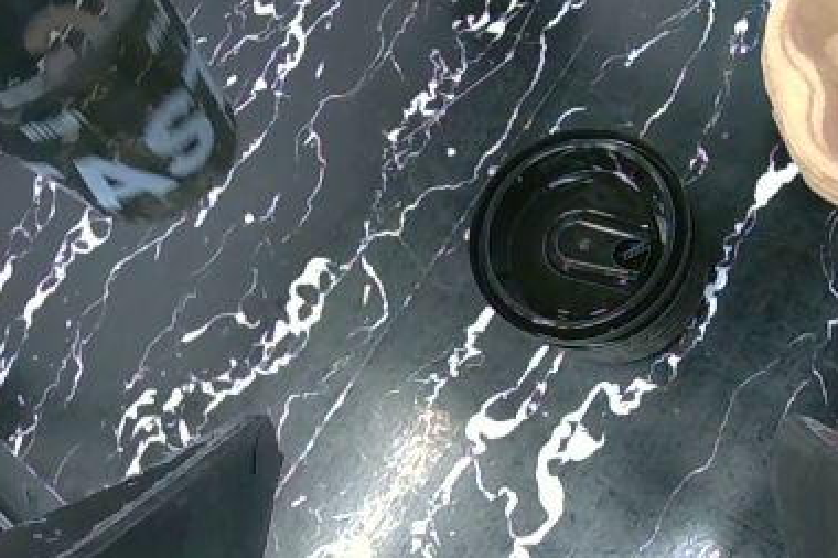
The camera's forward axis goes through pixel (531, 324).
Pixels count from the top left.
Express the lidless black cup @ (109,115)'s location in a fingertip-centered frame whose axes match the camera (x right, y down, z forward). Units: cm.
(-12.8, -8.4, 11.4)
From the spot where the gripper fingertips meet, where is the lid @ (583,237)? I want three numbers in cm, along the camera axes x right, y down, z forward.
(2.3, -5.5, 20.8)
